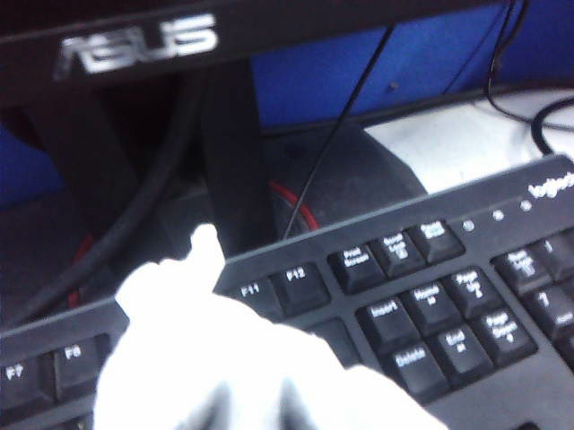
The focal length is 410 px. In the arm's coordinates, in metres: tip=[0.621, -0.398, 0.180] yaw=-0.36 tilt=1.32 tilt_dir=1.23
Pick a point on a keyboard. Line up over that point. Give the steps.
Keyboard: pixel (443, 291)
Spot straight below the gripper: (254, 378)
Error right in the image: about 0.061 m
Error up in the image: about 0.048 m
Image right, in the arm's axes = (cos(yaw), sin(yaw)) = (cos(-0.36), sin(-0.36)) = (0.936, -0.352)
Image up, in the arm's axes = (-sin(yaw), cos(yaw)) = (0.352, 0.936)
Move = error right * image right + error up * image up = 0.061 * (0.936, -0.352) + 0.048 * (0.352, 0.936) = (0.074, 0.023) m
Target = tip + move = (0.621, -0.398) + (0.074, 0.023) = (0.695, -0.375) m
Length of the move = sqrt(0.074^2 + 0.023^2) = 0.077 m
Lined up already (within 0.02 m)? 0.077 >= 0.02, so no
